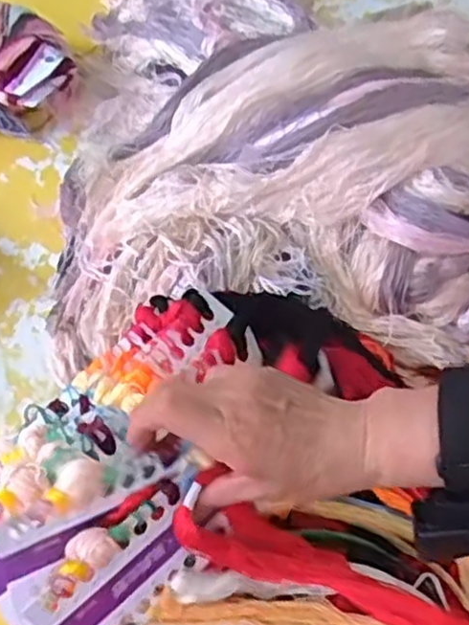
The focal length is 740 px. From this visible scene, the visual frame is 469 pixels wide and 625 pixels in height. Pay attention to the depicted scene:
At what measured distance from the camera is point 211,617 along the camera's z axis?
483 millimetres

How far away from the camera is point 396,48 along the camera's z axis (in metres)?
0.825

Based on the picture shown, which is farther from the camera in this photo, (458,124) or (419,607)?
(458,124)

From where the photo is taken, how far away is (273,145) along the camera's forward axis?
0.727m

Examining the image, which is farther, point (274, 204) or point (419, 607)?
point (274, 204)

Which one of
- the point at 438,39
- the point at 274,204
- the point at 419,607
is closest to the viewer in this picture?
the point at 419,607

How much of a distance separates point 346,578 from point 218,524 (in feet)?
0.313

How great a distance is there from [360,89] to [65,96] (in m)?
0.334

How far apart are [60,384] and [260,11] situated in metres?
0.498

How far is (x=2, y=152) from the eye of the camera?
83.9cm

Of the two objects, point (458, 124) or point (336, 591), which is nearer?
point (336, 591)

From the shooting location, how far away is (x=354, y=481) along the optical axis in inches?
16.29

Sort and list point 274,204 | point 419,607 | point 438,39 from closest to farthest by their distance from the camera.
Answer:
1. point 419,607
2. point 274,204
3. point 438,39

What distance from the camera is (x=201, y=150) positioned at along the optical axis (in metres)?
0.743

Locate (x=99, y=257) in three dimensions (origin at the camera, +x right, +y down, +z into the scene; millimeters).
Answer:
(-127, -50, 706)

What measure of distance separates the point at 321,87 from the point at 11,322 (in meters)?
0.382

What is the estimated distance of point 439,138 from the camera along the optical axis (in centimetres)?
72.3

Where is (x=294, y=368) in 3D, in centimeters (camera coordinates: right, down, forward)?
(4.0, 3.8, 48.0)

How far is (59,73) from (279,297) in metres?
0.375

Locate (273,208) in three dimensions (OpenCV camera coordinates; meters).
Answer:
(0.038, -0.098, 0.706)

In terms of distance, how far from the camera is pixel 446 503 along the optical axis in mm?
399

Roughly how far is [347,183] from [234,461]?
37.1cm

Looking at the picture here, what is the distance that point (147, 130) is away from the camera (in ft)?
2.698
